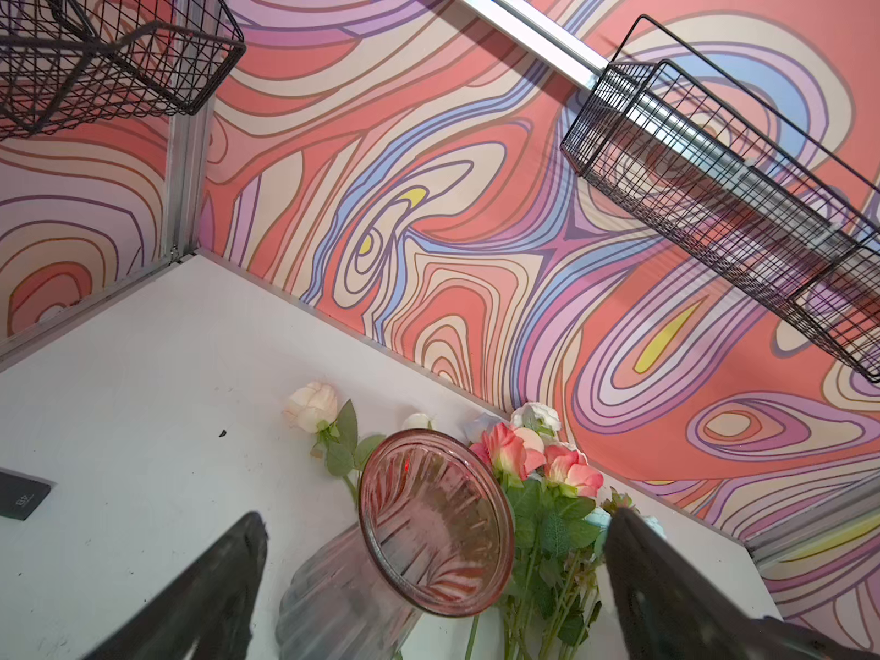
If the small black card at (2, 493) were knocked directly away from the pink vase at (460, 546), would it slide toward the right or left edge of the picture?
left

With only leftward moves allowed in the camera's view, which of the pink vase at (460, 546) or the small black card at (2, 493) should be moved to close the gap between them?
the pink vase

